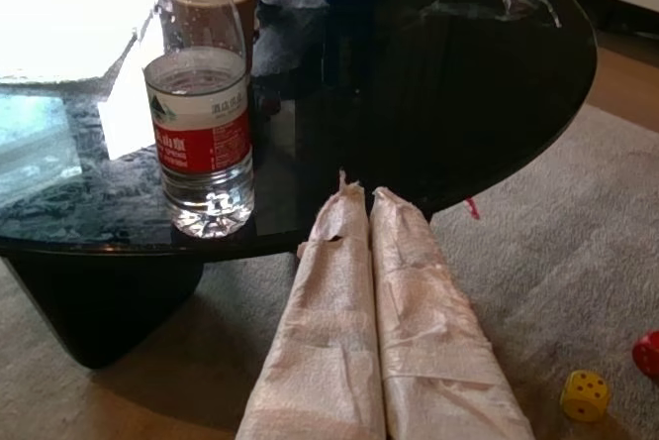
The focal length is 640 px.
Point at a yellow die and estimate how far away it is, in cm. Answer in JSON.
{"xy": [583, 394], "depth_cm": 85.5}
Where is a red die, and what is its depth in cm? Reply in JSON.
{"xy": [658, 354], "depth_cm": 90.8}
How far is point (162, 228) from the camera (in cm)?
48.6
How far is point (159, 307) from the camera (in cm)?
98.9
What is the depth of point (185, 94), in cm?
39.0
